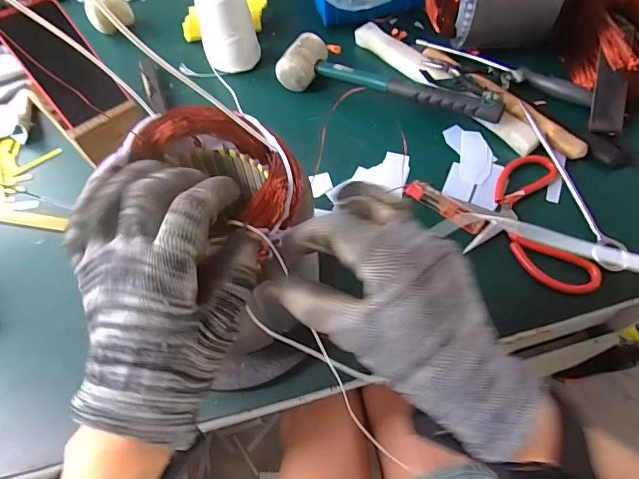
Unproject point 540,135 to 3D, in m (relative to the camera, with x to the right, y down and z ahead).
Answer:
(0.248, -0.116, 0.464)

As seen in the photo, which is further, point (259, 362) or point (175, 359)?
point (259, 362)

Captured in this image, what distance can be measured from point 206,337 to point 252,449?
0.894 m

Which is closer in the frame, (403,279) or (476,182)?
(403,279)

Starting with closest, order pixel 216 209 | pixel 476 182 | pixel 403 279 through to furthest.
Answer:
pixel 403 279, pixel 216 209, pixel 476 182

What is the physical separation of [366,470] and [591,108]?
0.517 m

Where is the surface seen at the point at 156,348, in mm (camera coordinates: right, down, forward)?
(-76, 51, 192)

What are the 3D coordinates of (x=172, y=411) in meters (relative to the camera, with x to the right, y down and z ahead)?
(-0.070, 0.082, 0.196)

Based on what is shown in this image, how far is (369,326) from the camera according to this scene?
21.2cm

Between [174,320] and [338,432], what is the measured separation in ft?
1.361

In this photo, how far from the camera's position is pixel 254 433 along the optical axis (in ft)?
3.230

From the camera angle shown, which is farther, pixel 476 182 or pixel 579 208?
pixel 476 182

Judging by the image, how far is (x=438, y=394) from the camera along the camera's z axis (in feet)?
0.670

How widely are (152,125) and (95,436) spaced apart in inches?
7.94

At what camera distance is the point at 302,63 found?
1.737ft

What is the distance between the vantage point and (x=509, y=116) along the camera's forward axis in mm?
485

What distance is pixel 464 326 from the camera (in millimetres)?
209

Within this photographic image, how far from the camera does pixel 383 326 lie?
0.206m

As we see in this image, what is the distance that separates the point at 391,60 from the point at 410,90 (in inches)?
3.71

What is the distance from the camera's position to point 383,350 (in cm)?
20.9

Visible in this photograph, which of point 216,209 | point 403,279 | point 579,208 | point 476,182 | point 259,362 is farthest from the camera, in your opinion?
point 476,182

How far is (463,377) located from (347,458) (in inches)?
15.55

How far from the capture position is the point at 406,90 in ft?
1.646
